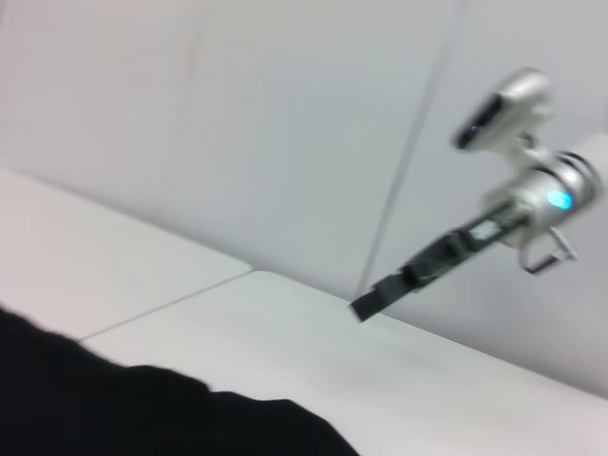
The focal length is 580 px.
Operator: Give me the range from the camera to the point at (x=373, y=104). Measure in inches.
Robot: 32.1
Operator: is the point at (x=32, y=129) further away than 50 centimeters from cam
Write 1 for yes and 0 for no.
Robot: 1
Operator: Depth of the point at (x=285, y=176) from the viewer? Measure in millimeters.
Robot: 879
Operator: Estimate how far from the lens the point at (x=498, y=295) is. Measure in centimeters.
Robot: 79.8
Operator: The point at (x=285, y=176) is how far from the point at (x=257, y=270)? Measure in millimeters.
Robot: 154
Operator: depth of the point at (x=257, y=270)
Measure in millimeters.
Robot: 904
